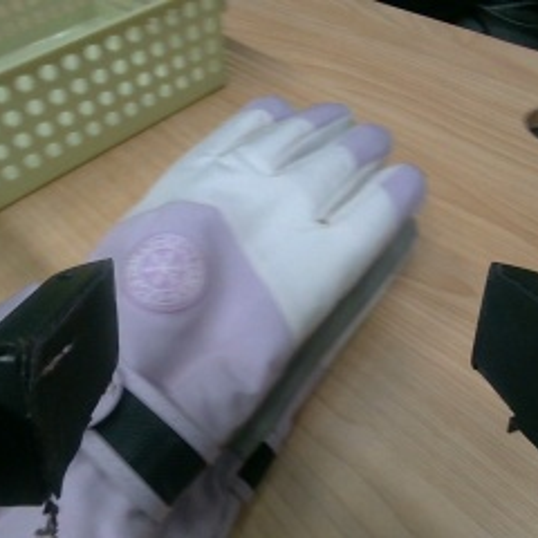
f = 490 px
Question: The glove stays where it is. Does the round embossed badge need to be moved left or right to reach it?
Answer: Right.

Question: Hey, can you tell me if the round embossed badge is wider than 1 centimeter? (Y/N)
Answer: Y.

